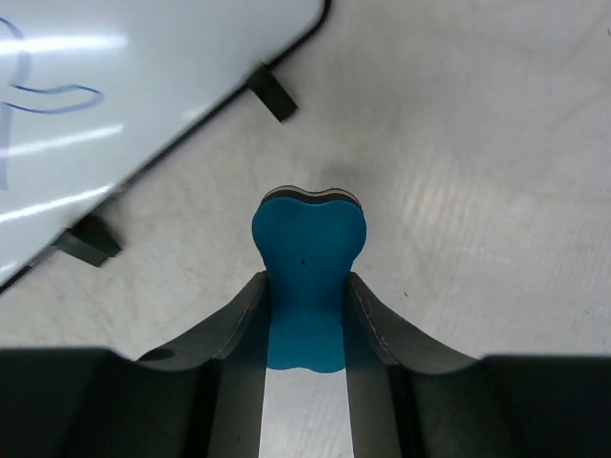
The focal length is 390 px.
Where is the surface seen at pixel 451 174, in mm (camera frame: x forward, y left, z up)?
(216, -82, 30)

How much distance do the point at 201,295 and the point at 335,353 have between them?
198 mm

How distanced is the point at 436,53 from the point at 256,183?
0.407 feet

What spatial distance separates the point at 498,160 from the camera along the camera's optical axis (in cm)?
21.1

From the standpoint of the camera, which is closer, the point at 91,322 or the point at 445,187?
the point at 445,187

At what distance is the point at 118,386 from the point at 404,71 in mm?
216

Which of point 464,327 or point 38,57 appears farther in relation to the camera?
point 464,327

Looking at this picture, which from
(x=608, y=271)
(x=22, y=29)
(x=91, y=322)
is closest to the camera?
(x=22, y=29)

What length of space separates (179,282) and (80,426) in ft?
0.777

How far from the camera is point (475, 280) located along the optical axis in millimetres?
224

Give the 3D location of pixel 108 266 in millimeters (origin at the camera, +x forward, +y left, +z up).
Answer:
(264, 136, -26)

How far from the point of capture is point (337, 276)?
13.6 centimetres

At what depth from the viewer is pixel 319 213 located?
13.0 cm

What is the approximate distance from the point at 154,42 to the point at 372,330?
178 millimetres

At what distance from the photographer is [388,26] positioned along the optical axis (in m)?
0.209

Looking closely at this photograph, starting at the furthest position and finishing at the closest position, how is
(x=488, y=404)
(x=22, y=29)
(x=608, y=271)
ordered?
1. (x=608, y=271)
2. (x=22, y=29)
3. (x=488, y=404)

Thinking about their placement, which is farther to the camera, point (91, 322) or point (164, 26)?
point (91, 322)

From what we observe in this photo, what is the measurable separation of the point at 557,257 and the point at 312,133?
157mm

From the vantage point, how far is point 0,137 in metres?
0.199

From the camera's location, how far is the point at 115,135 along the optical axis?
0.701ft

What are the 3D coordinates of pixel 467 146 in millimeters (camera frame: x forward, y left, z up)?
(212, -90, 46)

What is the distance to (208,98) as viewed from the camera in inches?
8.44

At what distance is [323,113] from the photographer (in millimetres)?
221
